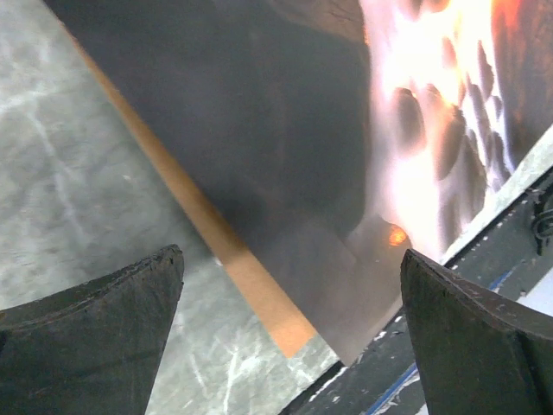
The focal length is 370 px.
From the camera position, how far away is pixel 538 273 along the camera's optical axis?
14.41 inches

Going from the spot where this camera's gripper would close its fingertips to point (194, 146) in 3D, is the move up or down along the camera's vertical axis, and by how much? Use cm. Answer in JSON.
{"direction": "up", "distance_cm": 4.2}

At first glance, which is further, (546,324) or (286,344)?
(286,344)

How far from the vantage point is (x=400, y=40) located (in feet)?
0.587

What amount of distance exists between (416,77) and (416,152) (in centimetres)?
4.2

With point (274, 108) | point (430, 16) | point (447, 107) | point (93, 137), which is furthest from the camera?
point (447, 107)

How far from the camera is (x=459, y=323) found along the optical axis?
8.7 cm

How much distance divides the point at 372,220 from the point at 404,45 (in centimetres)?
9.3

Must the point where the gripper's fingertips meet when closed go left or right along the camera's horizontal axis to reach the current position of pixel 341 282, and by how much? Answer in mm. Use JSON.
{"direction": "right", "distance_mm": 32}

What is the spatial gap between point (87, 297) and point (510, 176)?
0.303 m

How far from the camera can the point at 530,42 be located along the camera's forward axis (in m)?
0.237

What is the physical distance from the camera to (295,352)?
0.692 ft

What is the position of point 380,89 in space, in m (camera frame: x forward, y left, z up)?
(0.182, -0.052, 0.059)

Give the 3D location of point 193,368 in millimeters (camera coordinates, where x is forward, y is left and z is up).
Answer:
(177, 39, -76)

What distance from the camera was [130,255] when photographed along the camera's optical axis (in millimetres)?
146

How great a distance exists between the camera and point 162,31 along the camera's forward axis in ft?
0.420

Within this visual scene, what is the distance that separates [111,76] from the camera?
125 mm

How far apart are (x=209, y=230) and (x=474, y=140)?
0.185 meters

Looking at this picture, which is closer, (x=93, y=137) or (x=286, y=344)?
(x=93, y=137)

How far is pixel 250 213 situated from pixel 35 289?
0.082 meters

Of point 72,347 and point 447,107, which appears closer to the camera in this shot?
point 72,347

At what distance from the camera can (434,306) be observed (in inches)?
4.13

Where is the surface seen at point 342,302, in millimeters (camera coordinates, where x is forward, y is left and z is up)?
(219, -40, -56)

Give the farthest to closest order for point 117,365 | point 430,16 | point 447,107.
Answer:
point 447,107 → point 430,16 → point 117,365

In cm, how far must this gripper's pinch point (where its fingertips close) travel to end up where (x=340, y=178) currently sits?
5.7

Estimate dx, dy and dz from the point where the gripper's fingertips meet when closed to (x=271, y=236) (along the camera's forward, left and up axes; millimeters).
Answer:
(28, 7, 5)

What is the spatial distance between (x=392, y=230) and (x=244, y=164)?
0.361ft
